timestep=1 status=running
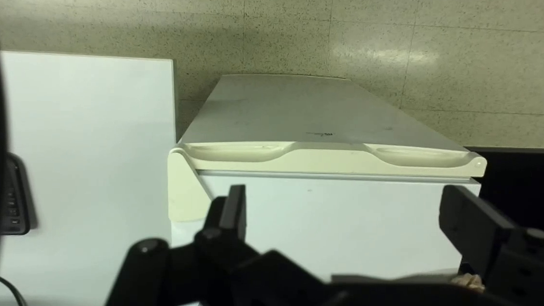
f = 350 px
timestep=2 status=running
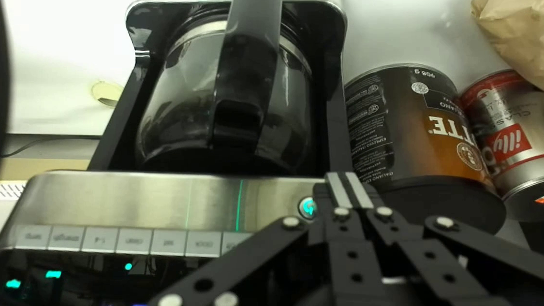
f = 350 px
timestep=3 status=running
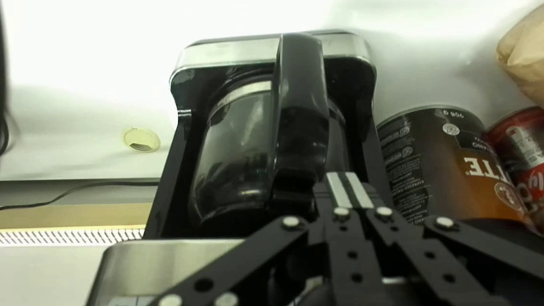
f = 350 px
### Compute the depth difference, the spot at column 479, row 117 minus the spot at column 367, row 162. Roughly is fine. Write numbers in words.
ten centimetres

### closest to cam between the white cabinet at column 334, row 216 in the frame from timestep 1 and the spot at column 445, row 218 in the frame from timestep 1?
the spot at column 445, row 218 in the frame from timestep 1

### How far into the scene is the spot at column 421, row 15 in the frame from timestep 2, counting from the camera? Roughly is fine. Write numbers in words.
thirty-six centimetres

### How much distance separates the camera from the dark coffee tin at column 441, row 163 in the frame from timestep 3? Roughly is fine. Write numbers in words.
thirty-six centimetres

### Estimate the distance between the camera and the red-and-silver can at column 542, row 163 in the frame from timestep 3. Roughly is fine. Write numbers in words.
thirty-seven centimetres

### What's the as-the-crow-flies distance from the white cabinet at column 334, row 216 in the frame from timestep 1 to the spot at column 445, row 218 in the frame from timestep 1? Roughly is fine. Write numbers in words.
forty-one centimetres

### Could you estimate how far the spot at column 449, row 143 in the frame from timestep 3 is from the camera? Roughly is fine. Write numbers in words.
thirty-eight centimetres

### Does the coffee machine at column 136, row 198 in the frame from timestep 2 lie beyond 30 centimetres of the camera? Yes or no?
no

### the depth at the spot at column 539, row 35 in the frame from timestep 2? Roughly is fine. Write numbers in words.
thirty-one centimetres

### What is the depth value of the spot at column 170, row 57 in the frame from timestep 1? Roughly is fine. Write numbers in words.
one hundred twenty-two centimetres

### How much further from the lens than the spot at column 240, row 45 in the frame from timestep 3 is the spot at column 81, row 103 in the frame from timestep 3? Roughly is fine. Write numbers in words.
twenty-eight centimetres

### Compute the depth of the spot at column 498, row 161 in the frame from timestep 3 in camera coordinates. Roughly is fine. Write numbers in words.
thirty-eight centimetres

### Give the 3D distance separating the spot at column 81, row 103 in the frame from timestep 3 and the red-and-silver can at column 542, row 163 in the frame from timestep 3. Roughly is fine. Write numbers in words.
sixty-nine centimetres

